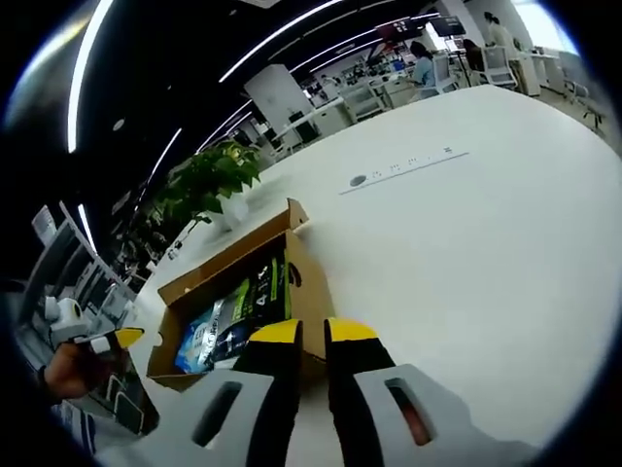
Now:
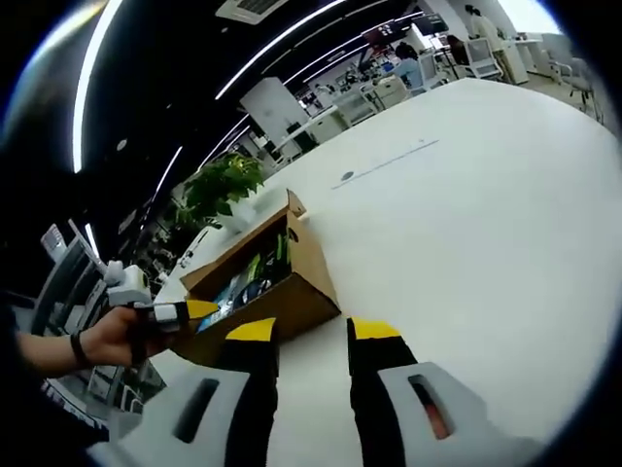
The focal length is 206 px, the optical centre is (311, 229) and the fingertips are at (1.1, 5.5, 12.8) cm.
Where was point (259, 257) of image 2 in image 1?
[247, 283]
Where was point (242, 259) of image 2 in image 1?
[227, 280]
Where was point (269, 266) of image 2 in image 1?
[260, 306]
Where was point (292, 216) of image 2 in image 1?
[292, 236]
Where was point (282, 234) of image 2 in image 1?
[278, 260]
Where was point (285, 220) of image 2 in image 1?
[283, 242]
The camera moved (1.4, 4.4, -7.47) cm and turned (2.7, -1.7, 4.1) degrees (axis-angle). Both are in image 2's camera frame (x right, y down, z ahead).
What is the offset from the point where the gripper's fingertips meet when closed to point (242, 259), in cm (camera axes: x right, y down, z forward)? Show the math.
In image 1: (227, 280)
Lens distortion: too large to triangulate
Estimated depth ≈ 35.2 cm
Right of the camera ≈ -12.5 cm
Down from the camera ≈ 5.3 cm
From the fingertips = (right, down, depth) - fingertips = (-12.5, 5.3, 35.2) - (1.1, 5.5, 12.8) = (-13.6, -0.2, 22.4) cm
Would closing now pinch that exact spot? no
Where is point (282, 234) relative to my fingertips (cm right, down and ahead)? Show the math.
In image 1: (278, 260)
Lens distortion: small
Without the rotation = (278, 260) rotated by (-2.7, 1.7, -4.1) degrees = (287, 272)
Shift in y = 272 - 234 = 38 px
Pixels from centre = 272 - 229 = 43 px
Depth = (focal length × move down - pixels from centre × move ahead) / shift = (206 × 4.4 - 43 × (-7.47)) / 38 = (906.4 - (-321.21)) / 38 = 1227.61 / 38 = 32.3 cm
Right of the camera = (x - centre x) × depth / focal length = (282 - 311) × 32.3 / 206 = -4.5 cm
Down from the camera = (y - centre y) × depth / focal length = (234 - 229) × 32.3 / 206 = 0.8 cm
From the fingertips = (right, down, depth) - fingertips = (-4.5, 0.8, 32.3) - (1.1, 5.5, 12.8) = (-5.6, -4.7, 19.5) cm
Would closing now pinch that exact spot? no
